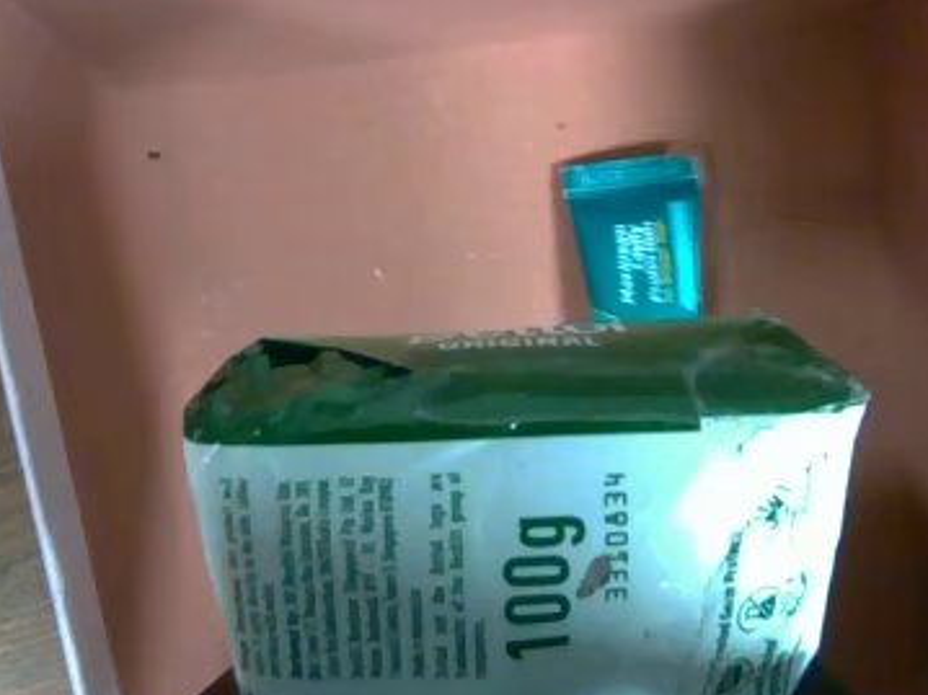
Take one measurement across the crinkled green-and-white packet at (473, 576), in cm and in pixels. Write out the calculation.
Physical size ~ 4.6 cm
Edges: (216, 583), (831, 568)
Size in the image = sqrt((831 - 216)**2 + (583 - 568)**2) = 615 px
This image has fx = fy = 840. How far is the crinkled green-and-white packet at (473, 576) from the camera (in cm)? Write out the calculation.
Distance from the camera = focal length * physical size / size in the image = 840 * 4.6 / 615 = 6.3 cm
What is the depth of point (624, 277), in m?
0.210
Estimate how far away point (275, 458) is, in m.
0.058
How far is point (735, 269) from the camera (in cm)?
22.7
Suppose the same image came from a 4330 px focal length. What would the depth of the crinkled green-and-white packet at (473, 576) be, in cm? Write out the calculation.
Distance from the camera = focal length * physical size / size in the image = 4330 * 4.6 / 615 = 32.4 cm
